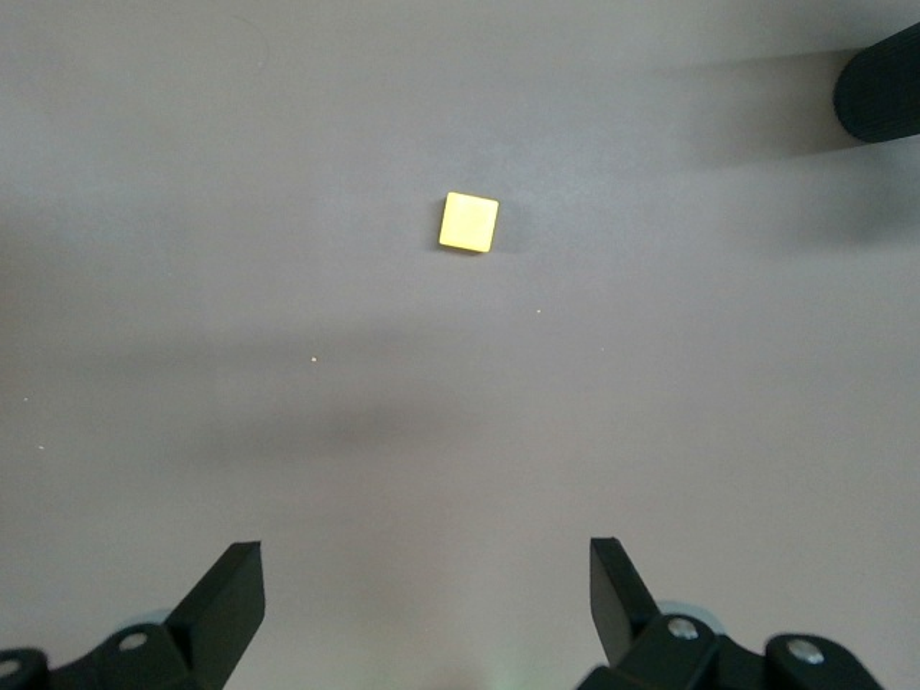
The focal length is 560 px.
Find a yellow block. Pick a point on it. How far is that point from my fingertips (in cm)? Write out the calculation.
Where the fingertips would meet: at (426, 549), depth ≈ 16.4 cm
Yellow block: at (467, 226), depth ≈ 53.6 cm
Forward = object depth - fingertip depth = 53.6 - 16.4 = 37.2 cm
Right of the fingertips ≈ 1.5 cm
Down from the fingertips ≈ -17.6 cm
Distance = sqrt(forward^2 + right^2 + down^2) = sqrt(37.2^2 + 1.5^2 + (-17.6)^2) = 41.2 cm
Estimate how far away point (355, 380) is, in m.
0.602
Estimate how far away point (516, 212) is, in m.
0.579
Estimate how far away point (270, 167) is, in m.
0.561
